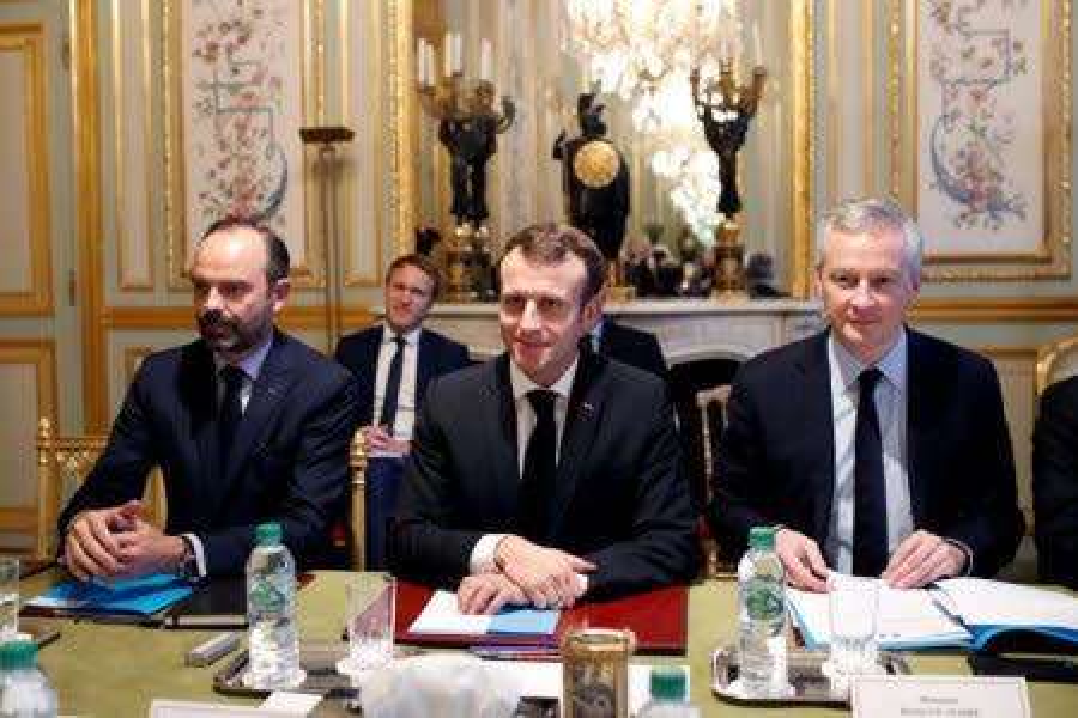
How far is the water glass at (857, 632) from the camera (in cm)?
158.2
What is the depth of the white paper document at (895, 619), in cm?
177.3
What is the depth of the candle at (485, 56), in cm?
518.4
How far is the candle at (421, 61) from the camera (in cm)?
516.8
